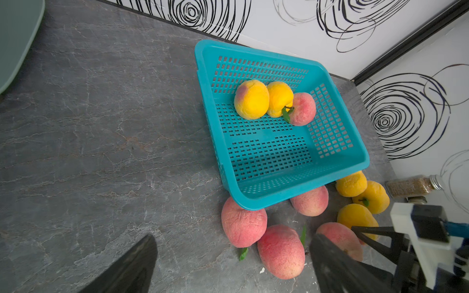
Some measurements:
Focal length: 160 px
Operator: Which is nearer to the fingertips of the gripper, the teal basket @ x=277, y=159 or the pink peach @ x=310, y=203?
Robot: The pink peach
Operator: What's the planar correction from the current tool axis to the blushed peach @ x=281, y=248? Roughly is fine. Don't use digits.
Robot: Right seven centimetres, then down fifteen centimetres
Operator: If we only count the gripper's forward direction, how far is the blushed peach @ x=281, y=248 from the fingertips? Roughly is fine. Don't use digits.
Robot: Ten centimetres
